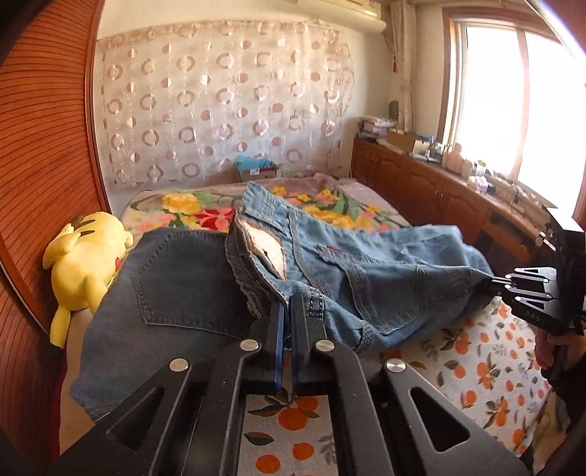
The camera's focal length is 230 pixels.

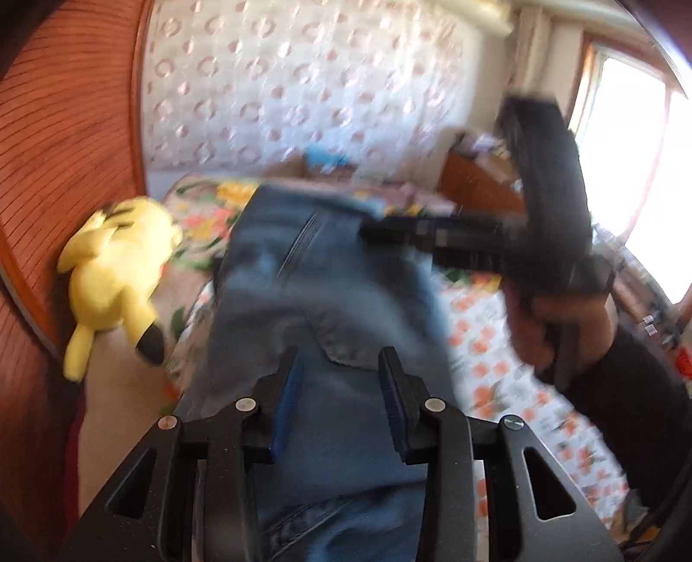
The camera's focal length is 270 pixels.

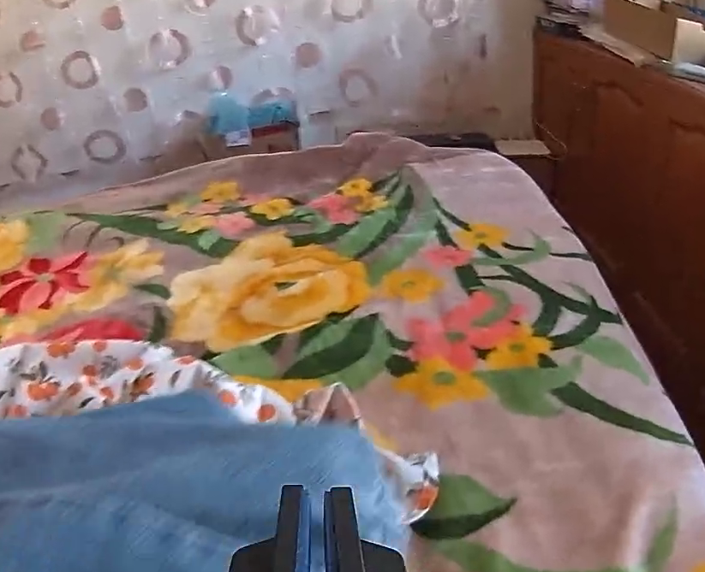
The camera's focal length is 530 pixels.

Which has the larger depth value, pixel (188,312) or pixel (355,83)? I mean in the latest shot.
pixel (355,83)
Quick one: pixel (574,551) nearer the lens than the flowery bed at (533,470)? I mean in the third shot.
yes
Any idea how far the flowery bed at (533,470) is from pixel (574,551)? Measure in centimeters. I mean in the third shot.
10.2 centimeters
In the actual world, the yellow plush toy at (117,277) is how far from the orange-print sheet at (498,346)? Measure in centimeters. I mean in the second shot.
61.4 centimeters
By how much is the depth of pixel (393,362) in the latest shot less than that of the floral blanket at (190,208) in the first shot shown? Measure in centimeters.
30.7 centimeters
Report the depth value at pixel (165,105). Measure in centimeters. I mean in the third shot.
172.8 centimeters
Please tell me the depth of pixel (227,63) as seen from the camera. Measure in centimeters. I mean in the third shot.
168.8 centimeters
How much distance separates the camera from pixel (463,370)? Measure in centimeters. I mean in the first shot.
18.9 centimeters
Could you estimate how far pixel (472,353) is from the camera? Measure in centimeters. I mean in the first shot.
20.7 centimeters
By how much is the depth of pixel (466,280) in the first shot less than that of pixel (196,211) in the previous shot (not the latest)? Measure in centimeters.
58.1 centimeters
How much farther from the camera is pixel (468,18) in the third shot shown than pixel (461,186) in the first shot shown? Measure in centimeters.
50.9 centimeters
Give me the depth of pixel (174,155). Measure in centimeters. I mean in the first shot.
162.2 centimeters
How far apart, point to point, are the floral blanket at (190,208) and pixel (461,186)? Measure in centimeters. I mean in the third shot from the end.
154.7 centimeters
